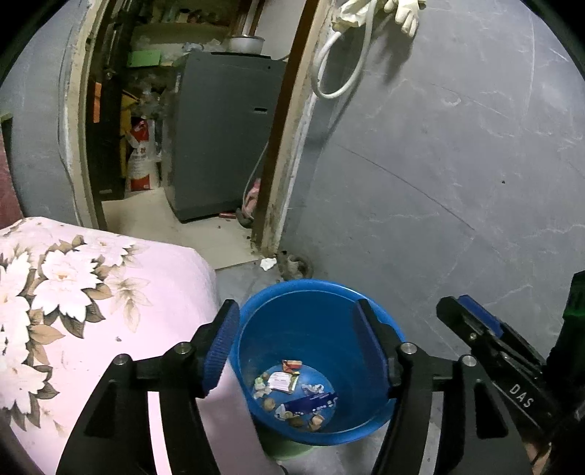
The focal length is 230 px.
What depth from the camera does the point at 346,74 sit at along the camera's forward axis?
0.574 m

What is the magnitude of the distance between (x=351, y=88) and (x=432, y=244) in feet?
1.823

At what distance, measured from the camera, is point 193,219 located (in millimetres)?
1120

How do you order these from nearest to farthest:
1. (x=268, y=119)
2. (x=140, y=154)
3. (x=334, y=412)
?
(x=334, y=412) → (x=268, y=119) → (x=140, y=154)

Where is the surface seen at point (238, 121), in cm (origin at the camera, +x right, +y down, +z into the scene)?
(-25.2, -58.0, 90.3)

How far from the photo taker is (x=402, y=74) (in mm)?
442

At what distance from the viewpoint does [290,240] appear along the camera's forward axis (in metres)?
1.019

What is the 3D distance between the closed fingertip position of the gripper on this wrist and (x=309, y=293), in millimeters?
257

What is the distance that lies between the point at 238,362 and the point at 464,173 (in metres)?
0.591

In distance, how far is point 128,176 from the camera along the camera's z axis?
1131 mm

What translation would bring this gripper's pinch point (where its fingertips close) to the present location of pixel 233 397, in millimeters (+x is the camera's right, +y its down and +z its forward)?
(-57, 109, 43)

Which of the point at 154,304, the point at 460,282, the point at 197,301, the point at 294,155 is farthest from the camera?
the point at 294,155

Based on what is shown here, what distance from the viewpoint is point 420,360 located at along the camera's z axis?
0.065 m

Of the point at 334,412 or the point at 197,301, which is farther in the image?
the point at 334,412

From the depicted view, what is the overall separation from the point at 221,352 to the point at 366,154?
0.687 metres

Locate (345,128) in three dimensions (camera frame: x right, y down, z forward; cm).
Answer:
(17.5, -39.9, 66.9)

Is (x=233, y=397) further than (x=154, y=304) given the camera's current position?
No

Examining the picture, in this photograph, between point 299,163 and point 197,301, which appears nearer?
point 197,301

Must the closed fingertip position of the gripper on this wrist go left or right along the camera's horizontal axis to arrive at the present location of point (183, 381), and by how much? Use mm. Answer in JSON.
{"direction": "left", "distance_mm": 36}

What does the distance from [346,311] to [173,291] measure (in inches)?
11.42

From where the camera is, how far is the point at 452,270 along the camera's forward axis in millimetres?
472

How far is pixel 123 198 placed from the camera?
1127 mm

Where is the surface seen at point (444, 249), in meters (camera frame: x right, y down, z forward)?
(0.389, 0.008, 0.484)

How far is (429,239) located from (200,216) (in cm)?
106.4

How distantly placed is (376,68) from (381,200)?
433 millimetres

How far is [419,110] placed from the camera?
0.446 meters

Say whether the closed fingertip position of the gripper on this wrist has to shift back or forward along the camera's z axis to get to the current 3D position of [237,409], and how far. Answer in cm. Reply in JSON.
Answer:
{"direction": "forward", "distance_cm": 3.5}
